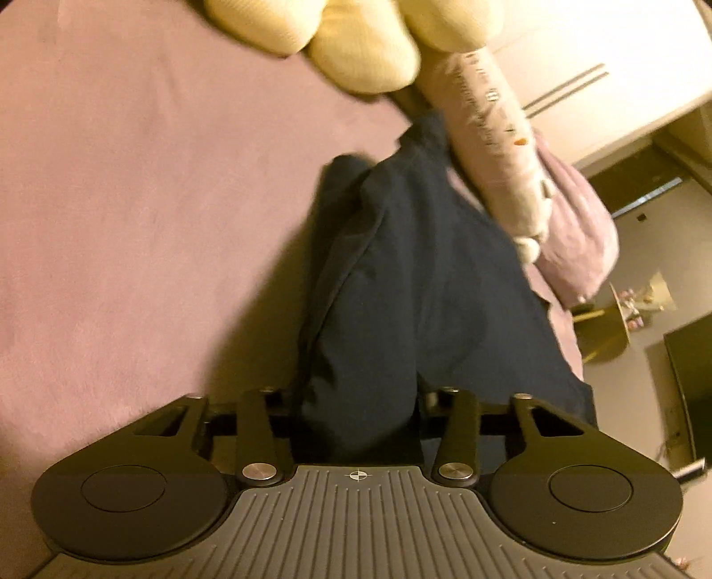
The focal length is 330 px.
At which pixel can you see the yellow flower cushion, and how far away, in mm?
[356, 49], 329 mm

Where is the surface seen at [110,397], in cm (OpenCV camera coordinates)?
(-10.0, 4.1, 10.2)

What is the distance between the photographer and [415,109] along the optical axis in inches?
19.39

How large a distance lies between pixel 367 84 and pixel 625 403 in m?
2.30

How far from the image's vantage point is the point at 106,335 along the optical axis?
4.35 inches

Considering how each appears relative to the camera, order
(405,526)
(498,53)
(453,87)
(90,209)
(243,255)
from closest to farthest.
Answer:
1. (405,526)
2. (90,209)
3. (243,255)
4. (453,87)
5. (498,53)

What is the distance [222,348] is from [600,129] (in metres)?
2.32

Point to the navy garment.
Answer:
(427, 285)

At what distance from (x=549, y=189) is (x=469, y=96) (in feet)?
0.75

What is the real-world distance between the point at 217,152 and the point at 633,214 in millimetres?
3573

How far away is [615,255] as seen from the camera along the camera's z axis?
2.479 feet

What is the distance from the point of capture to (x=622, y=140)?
4.766ft

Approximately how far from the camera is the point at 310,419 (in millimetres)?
102

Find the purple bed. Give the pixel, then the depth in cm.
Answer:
[134, 201], 13.9 cm

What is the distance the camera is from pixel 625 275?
2089 millimetres

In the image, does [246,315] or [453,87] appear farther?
[453,87]

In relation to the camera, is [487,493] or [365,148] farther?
[365,148]

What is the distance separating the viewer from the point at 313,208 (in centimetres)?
23.9

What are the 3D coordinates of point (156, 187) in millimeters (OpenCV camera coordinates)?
(-111, -59, 151)

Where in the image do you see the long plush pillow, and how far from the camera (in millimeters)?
(494, 129), 458 millimeters

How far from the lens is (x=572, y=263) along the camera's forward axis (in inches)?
27.73
